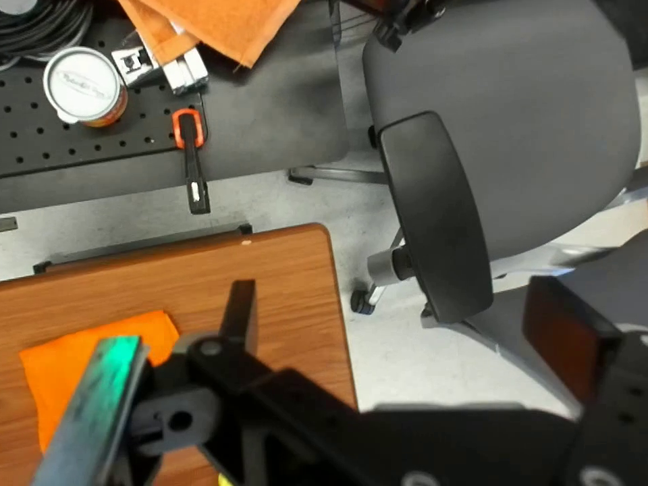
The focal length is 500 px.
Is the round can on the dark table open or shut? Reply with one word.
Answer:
Shut
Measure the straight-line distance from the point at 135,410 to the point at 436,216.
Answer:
Roughly 0.492 meters
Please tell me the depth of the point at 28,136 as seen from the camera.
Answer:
Roughly 0.492 meters
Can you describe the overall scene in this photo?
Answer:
This is a view looking down on a workspace, with a dark table at the upper left, a wood-grain tabletop below it and grey office seating on the right. Orange cloths and a few small items lie on the tables. Dark parts of the gripper fill much of the lower edge.
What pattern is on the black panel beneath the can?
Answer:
It has rows of small round holes, like a pegboard.
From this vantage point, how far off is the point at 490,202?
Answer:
Roughly 0.856 meters
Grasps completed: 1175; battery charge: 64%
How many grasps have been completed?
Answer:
1175 grasps
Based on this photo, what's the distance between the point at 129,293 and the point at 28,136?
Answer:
Roughly 0.189 meters
